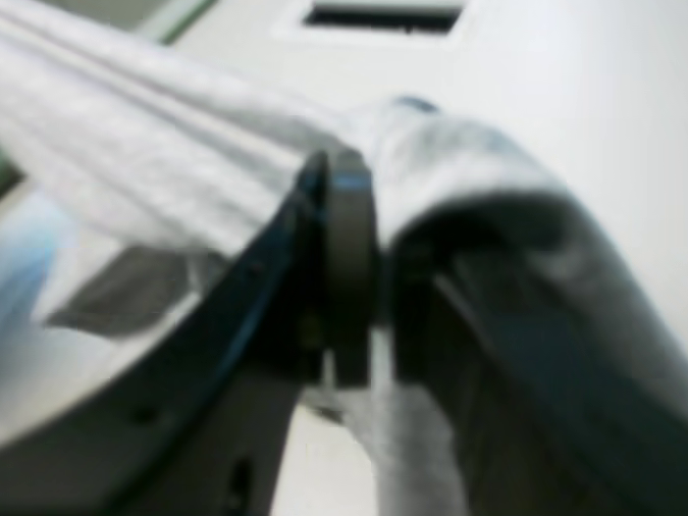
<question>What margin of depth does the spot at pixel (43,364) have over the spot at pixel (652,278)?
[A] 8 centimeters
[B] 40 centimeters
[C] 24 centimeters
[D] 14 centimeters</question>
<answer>[D]</answer>
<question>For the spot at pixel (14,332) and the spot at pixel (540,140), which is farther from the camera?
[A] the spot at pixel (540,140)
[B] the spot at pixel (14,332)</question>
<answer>[B]</answer>
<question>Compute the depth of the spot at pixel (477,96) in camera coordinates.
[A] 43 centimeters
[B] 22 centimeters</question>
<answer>[A]</answer>
